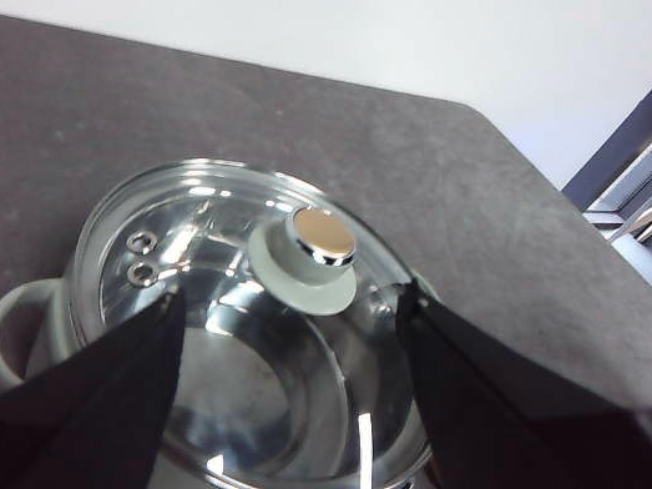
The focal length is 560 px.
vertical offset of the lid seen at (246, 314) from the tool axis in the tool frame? down by 17.8 cm
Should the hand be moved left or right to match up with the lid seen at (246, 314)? left
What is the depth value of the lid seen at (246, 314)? 44.8 cm
